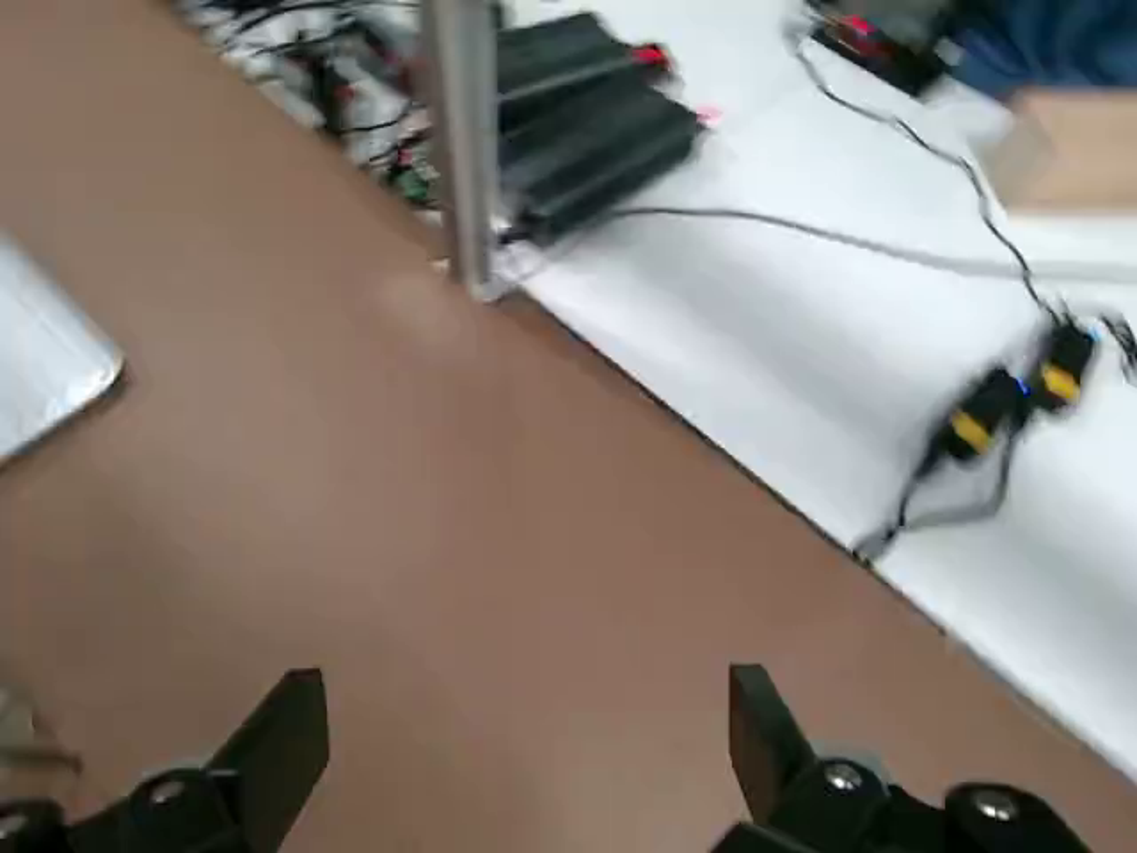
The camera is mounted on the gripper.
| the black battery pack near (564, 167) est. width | 12.8 centimeters |
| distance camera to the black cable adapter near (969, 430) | 63.1 centimeters |
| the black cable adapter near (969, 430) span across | 4.3 centimeters |
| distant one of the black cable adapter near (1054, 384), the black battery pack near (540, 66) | The black battery pack |
